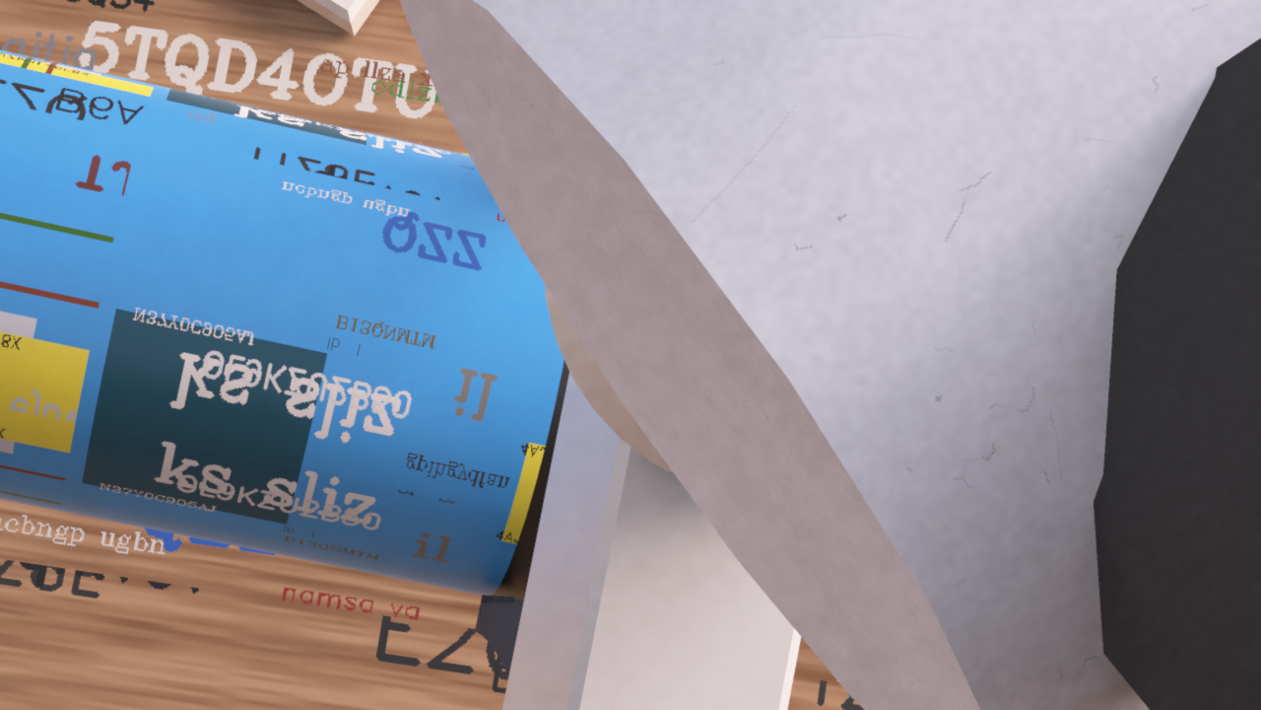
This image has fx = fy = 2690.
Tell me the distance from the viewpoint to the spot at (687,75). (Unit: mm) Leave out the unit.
153
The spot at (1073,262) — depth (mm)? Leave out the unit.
152
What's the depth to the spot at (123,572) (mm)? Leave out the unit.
693
